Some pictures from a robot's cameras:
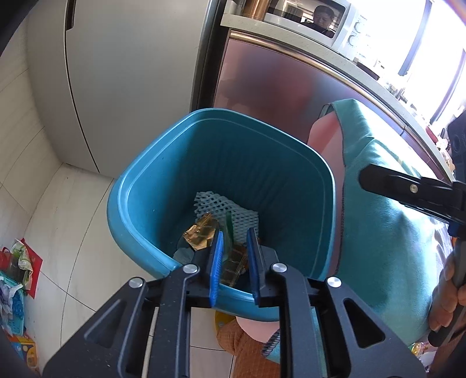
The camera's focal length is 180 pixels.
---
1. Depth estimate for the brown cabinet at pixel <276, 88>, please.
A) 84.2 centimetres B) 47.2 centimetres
B
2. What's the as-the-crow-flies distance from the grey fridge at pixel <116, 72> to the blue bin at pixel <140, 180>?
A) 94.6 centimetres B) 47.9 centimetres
B
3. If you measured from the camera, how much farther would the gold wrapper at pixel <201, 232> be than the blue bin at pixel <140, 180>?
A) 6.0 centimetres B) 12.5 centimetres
B
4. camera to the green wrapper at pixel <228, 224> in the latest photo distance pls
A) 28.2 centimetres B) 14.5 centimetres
A
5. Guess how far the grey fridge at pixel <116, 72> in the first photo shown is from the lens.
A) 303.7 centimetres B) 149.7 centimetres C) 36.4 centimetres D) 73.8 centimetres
C
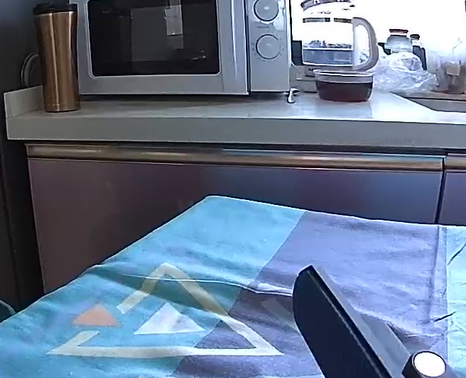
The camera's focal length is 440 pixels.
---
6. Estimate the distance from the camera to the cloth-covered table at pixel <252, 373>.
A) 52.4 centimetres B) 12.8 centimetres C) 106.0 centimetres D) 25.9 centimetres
D
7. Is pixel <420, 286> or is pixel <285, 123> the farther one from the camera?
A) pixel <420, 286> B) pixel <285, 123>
B
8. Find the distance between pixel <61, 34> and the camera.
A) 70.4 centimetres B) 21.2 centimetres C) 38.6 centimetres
A
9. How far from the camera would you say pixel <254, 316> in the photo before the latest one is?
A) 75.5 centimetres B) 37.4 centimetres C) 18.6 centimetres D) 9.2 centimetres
D
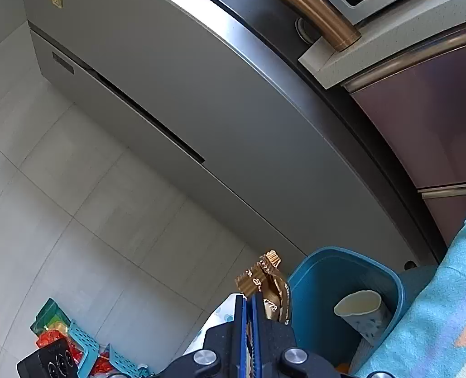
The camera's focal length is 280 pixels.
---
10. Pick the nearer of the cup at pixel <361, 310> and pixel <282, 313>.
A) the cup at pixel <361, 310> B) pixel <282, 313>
B
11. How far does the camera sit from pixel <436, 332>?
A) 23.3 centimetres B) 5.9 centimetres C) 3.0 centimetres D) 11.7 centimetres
D
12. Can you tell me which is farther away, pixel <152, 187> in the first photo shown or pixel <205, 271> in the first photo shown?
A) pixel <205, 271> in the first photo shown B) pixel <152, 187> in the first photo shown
B
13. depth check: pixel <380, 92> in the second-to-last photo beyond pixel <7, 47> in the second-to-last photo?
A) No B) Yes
B
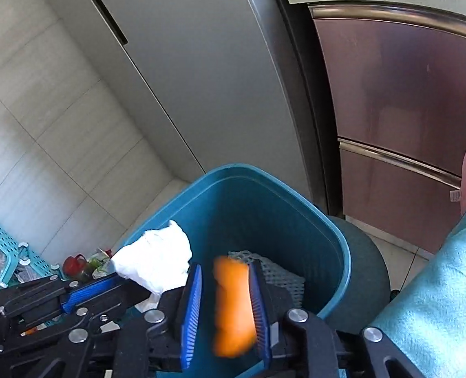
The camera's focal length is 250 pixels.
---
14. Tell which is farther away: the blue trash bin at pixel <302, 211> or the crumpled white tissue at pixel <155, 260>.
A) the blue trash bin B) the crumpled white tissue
A
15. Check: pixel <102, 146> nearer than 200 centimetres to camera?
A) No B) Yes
B
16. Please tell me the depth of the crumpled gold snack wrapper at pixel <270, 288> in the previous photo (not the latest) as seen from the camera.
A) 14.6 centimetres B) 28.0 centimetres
A
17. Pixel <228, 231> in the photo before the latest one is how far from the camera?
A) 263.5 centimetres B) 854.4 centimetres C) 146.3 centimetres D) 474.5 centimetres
C
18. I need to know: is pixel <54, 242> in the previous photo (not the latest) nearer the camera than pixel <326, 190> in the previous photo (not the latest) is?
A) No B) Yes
A
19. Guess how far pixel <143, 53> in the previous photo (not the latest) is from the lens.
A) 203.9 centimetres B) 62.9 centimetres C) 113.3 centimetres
B
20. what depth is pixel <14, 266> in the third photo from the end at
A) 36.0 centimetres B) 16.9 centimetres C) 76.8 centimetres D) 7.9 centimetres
C
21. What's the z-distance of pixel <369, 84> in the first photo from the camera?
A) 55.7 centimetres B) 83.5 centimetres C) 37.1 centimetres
C
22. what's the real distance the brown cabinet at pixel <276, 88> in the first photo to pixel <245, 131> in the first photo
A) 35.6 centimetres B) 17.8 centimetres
A
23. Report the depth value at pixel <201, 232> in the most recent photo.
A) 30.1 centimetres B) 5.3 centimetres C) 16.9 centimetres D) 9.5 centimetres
A
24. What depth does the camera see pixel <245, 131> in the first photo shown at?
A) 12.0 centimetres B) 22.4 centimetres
B
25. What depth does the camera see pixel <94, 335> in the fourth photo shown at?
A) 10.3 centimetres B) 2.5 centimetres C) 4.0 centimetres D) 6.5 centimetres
D
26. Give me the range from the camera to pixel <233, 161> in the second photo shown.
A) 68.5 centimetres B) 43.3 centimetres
A
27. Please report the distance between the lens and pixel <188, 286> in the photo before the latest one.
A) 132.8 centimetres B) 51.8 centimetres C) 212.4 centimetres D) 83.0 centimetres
A
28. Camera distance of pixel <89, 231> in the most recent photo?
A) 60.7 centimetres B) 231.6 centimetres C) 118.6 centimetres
C
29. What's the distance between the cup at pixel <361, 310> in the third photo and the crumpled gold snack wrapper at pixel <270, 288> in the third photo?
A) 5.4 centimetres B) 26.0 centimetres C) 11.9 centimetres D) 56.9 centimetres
B
